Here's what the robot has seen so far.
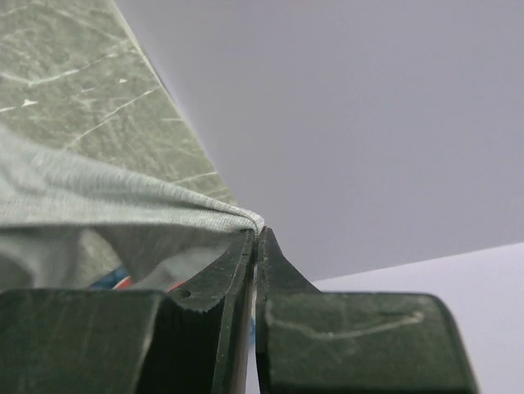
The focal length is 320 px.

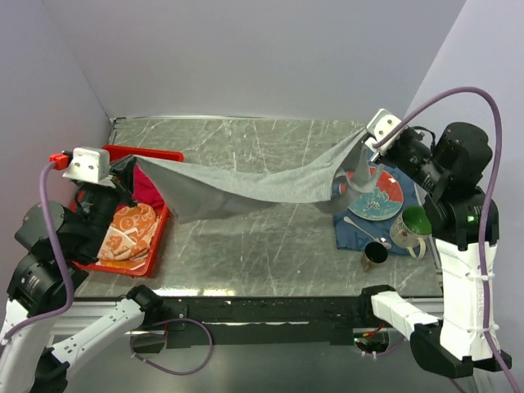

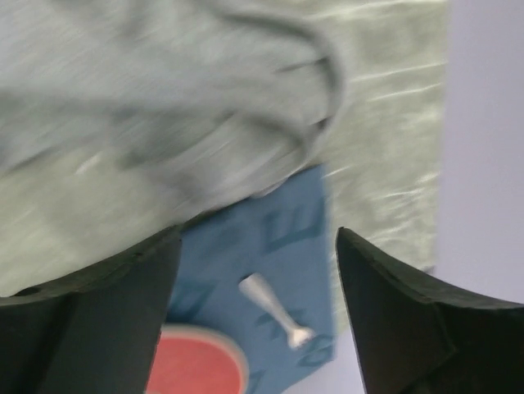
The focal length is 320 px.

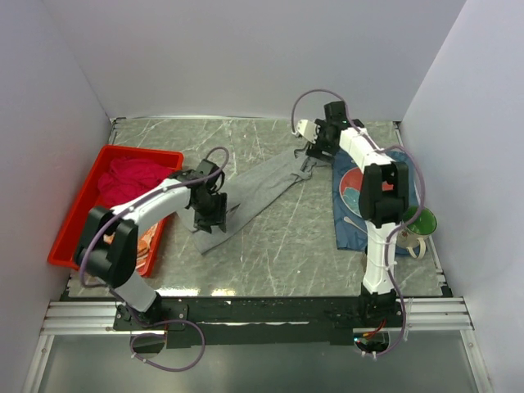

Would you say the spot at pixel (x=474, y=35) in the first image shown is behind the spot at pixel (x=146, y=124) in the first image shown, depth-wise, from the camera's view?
nope
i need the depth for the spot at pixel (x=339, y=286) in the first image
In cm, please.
74.7
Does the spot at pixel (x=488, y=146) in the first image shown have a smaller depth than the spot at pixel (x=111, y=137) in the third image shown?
nope
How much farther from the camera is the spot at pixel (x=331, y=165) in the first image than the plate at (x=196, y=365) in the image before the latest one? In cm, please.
39.9
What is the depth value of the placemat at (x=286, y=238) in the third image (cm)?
25.2
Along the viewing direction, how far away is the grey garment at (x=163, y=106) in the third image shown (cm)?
16.7
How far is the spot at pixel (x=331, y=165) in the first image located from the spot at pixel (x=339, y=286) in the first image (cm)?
28.7
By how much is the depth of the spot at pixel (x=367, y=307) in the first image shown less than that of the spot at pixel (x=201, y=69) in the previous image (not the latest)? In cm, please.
13.4
